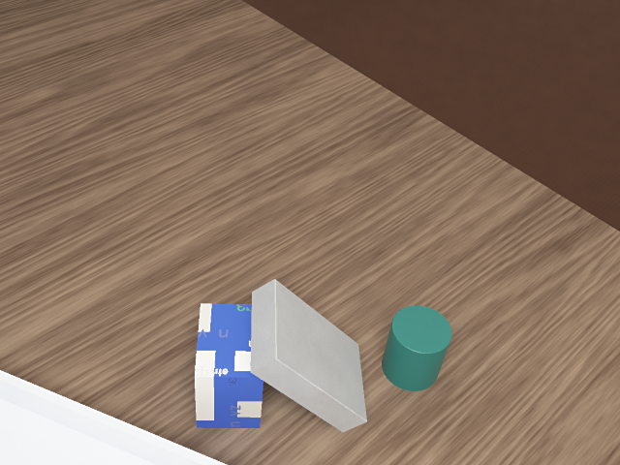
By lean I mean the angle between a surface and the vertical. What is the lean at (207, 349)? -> Around 90 deg.
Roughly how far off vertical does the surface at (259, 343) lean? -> Around 47 deg.
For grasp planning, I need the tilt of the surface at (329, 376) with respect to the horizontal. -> Around 47 deg.
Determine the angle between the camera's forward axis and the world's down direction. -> Around 46 deg.
